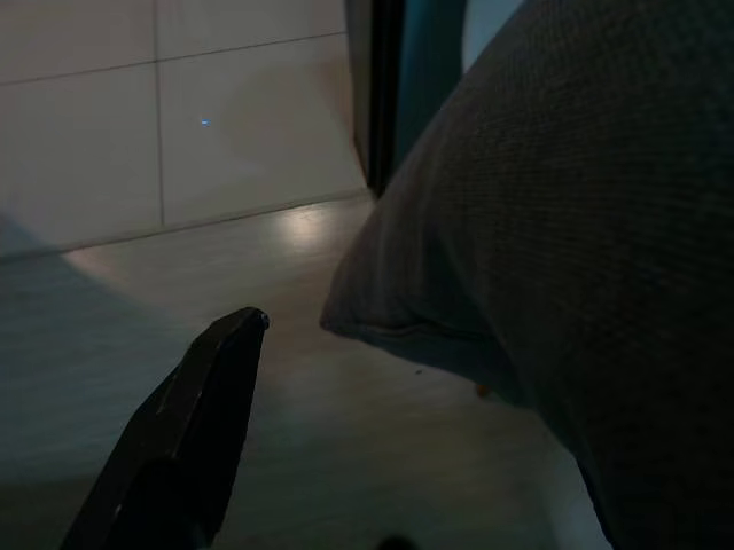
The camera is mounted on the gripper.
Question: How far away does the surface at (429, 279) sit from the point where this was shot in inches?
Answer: 4.8

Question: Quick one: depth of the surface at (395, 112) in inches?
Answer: 26.6

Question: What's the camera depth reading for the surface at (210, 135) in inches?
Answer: 33.9

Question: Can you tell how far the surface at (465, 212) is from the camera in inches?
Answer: 3.7

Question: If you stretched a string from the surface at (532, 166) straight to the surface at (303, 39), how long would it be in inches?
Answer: 40.1

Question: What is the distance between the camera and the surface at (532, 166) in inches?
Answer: 3.0

